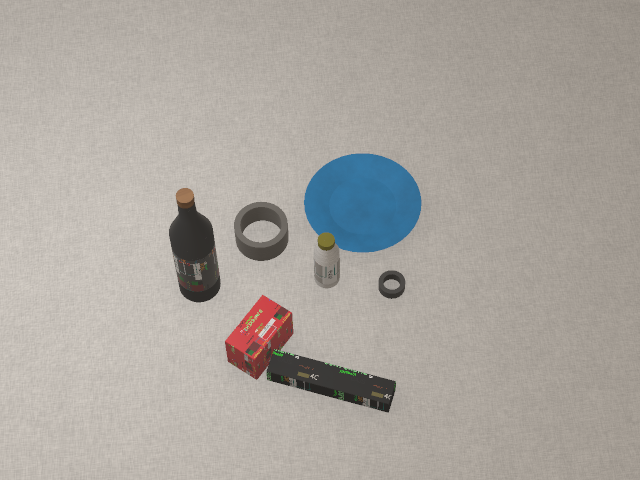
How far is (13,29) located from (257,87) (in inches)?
20.57

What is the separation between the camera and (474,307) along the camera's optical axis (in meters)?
2.693

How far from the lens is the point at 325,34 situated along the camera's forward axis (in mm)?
3018

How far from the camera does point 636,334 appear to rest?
2660 millimetres

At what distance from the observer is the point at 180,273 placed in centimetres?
263.6

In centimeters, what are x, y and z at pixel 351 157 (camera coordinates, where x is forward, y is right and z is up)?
(284.5, 6.0, 15.7)

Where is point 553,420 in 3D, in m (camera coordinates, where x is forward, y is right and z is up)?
(2.578, 0.403, -0.312)

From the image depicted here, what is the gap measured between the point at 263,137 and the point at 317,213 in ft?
0.690

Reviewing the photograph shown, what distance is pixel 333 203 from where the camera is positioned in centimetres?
280.6

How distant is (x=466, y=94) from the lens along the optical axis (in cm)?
293.6

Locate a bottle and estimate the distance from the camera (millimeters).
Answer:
(194, 250), 2548 millimeters

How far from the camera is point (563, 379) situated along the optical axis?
2.617 meters

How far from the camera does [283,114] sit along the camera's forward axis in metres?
2.918

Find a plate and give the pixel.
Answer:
(363, 202)

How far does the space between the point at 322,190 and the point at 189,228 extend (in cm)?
37.7

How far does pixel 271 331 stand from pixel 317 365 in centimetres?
10.1

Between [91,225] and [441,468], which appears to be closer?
[441,468]

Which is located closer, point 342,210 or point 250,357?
point 250,357

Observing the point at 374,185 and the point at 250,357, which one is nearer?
the point at 250,357
